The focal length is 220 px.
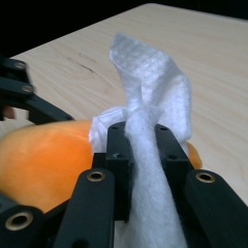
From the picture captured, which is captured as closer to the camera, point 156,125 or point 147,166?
point 147,166

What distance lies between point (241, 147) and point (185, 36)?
291 millimetres

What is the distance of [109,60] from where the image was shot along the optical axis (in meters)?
0.408

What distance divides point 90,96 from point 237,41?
28.6 cm

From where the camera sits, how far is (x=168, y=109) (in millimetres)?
142

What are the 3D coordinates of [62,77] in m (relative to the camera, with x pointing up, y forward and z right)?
(0.081, 0.381, -0.106)

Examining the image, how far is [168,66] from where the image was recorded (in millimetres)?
154

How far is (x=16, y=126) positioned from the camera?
0.299m

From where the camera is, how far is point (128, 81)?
0.487 feet

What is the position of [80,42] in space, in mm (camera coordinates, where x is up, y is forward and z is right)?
(175, 480, -95)

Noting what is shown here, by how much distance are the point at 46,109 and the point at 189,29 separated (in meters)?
0.421

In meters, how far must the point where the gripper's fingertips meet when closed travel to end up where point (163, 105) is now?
0.044

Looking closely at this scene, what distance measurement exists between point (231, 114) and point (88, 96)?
0.630 ft

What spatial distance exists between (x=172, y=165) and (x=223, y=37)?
1.408 ft

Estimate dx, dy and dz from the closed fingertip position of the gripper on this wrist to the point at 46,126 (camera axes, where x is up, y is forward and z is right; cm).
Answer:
(0.7, 0.9, -4.7)

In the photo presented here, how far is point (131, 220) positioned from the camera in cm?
7.4

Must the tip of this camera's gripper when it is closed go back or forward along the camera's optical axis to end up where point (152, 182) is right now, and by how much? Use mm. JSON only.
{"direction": "back", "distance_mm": 37}

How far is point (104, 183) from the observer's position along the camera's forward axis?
0.066m

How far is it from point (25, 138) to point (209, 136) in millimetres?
201

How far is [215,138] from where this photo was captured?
24.8 centimetres

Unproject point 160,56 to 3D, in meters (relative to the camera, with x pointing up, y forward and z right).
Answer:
(0.047, 0.158, 0.025)

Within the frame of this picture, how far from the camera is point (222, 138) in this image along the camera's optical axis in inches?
9.72

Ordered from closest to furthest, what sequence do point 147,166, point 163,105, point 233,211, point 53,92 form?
point 233,211 → point 147,166 → point 163,105 → point 53,92

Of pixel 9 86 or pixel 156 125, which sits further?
pixel 9 86

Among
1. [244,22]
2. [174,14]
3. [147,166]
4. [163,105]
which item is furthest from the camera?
[174,14]

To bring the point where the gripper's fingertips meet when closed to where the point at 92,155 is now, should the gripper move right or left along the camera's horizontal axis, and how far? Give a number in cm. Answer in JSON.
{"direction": "left", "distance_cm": 1.9}
